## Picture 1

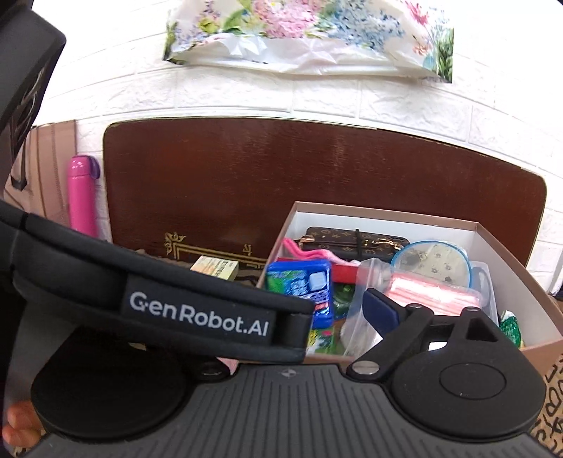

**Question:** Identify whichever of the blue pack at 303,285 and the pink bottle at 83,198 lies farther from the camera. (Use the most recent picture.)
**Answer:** The pink bottle.

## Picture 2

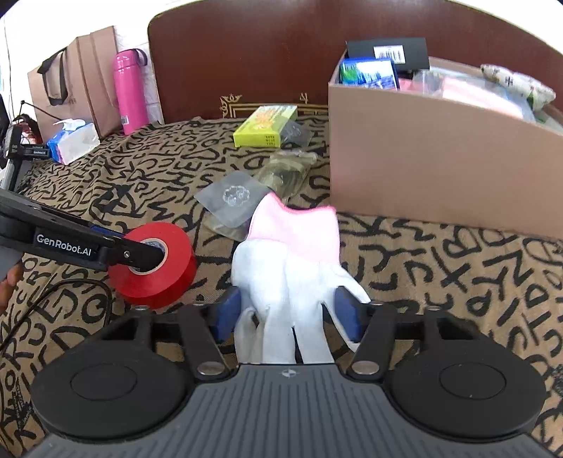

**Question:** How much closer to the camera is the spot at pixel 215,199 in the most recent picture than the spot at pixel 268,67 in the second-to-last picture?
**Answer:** 11.5 cm.

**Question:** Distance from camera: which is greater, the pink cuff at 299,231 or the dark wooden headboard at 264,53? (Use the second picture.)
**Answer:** The dark wooden headboard.

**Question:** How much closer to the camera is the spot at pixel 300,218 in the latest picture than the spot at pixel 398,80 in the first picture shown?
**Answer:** 12.8 cm.

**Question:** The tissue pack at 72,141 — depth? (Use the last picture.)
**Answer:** 38.8 cm.

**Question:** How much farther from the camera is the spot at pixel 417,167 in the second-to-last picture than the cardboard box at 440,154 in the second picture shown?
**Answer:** 17.4 cm.

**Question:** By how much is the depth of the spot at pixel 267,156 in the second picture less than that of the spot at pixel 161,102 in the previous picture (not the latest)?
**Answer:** 6.6 cm.

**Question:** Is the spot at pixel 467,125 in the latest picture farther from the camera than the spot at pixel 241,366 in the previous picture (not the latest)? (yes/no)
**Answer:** Yes.

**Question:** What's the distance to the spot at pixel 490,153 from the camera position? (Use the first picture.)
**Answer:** 34.8 cm.

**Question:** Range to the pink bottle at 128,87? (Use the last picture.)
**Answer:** 42.9 cm.

